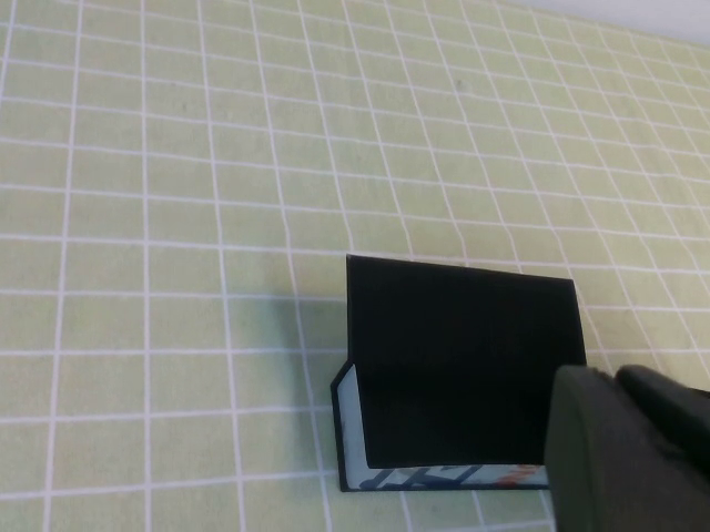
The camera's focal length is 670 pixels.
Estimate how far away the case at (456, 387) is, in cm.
41.3
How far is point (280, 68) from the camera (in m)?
0.59
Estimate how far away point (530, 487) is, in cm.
42.4
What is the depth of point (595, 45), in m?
0.77
